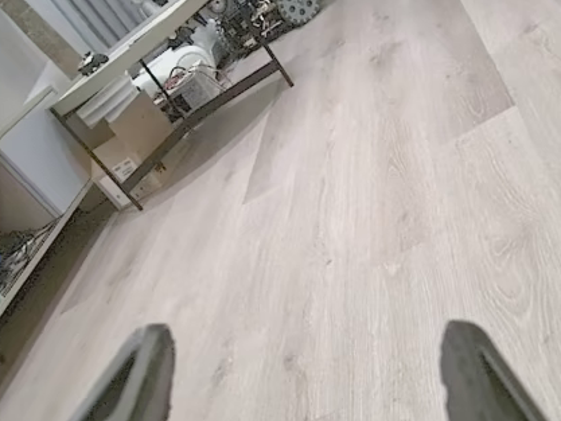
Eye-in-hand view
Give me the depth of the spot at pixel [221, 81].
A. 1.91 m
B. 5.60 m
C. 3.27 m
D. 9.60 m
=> C
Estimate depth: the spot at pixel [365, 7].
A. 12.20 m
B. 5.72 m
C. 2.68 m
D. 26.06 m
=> C
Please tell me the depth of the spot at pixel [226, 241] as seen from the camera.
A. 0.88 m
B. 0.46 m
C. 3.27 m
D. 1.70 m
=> D
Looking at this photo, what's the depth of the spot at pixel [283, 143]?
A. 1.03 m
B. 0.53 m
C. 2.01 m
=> C
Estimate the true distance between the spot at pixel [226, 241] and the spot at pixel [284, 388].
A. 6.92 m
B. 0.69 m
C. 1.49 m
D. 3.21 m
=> B
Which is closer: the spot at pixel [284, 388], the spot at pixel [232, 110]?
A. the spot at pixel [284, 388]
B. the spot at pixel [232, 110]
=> A
